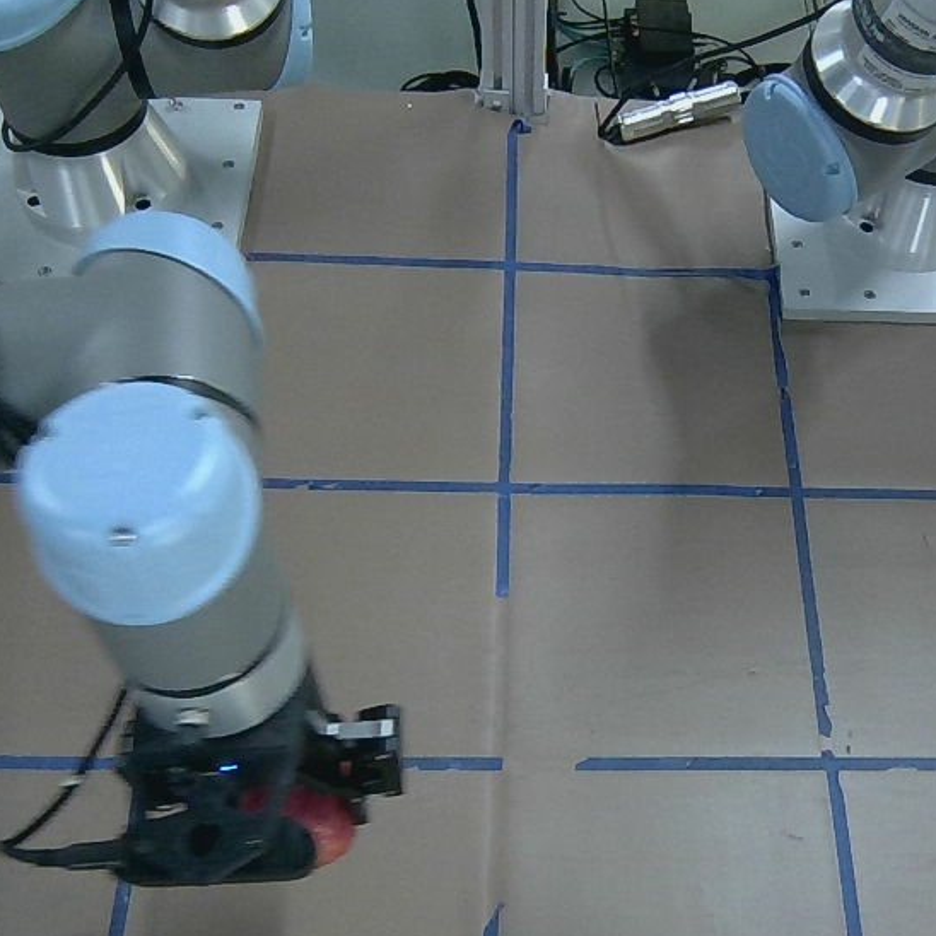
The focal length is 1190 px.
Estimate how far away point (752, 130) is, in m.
0.931
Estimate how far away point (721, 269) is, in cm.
109.8
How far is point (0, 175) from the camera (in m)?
1.096
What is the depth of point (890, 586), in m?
0.944
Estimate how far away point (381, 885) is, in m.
0.806
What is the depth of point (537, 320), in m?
1.058
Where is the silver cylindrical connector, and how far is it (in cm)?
(707, 105), 118.6 cm
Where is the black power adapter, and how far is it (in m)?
(656, 57), 2.256 m
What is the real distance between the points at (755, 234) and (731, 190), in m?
0.064
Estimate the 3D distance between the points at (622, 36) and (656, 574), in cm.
168.1
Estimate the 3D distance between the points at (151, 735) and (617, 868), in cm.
38.6
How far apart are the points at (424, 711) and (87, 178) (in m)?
0.559
